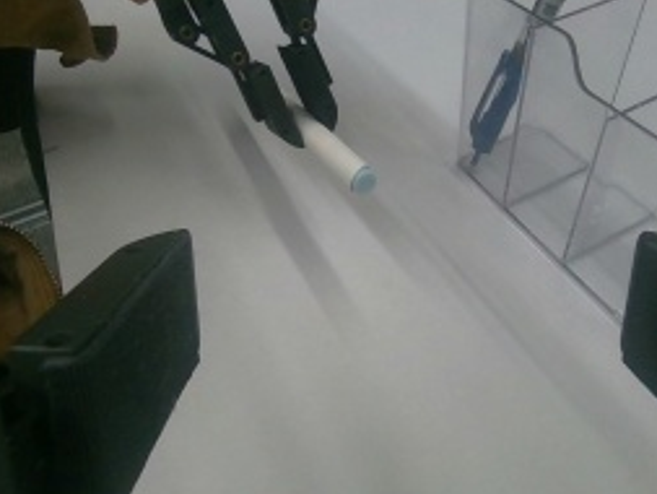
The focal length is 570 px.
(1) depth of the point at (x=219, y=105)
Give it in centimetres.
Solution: 35.6 cm
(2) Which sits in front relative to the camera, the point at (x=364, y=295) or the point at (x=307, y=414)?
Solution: the point at (x=307, y=414)
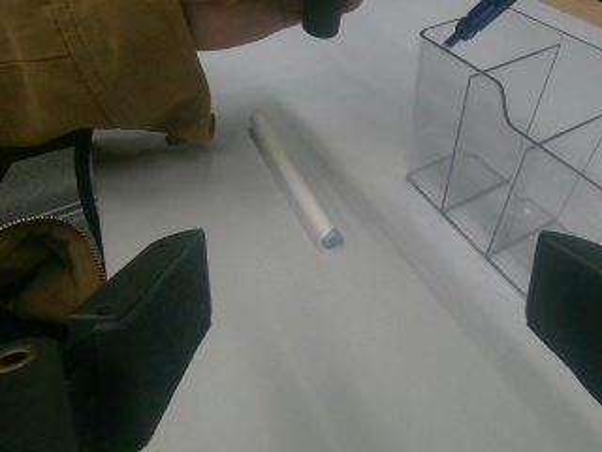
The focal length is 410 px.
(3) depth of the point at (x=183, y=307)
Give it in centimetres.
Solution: 8.0 cm
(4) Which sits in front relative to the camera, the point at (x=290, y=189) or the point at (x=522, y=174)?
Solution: the point at (x=522, y=174)
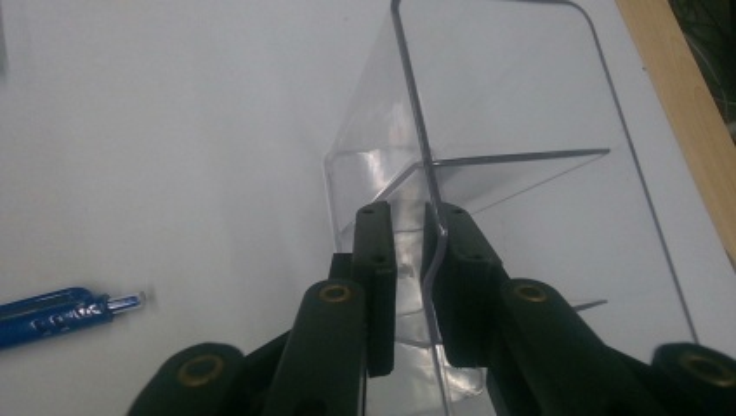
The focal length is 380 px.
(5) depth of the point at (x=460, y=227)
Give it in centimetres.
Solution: 8.5 cm
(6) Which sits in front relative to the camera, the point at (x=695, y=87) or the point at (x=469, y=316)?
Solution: the point at (x=469, y=316)
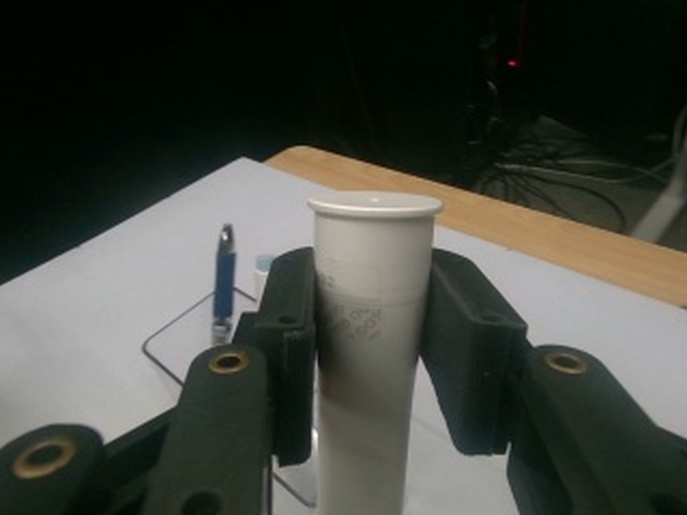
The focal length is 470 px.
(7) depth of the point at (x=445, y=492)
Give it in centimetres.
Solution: 26.6 cm
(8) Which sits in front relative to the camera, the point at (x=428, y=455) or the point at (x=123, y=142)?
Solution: the point at (x=428, y=455)
